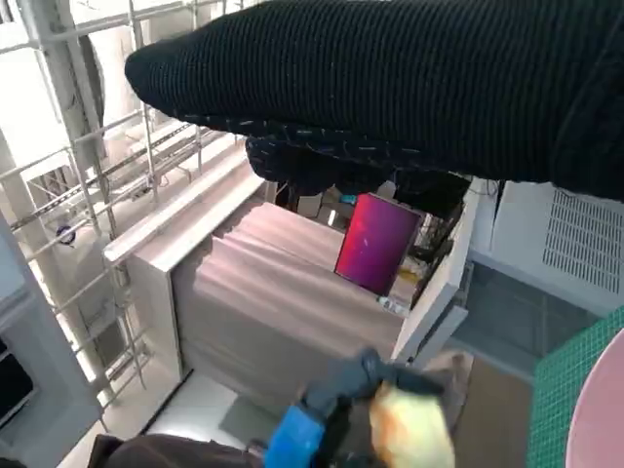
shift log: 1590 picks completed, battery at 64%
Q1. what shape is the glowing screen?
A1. It's a rectangle.

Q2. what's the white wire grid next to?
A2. It's next to the white-framed unit with the pale cloth over it.

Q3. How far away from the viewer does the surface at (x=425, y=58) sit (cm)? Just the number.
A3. 6.7

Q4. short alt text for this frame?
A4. Tilted wrist-cam view of a cluttered room

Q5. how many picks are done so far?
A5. 1590 picks

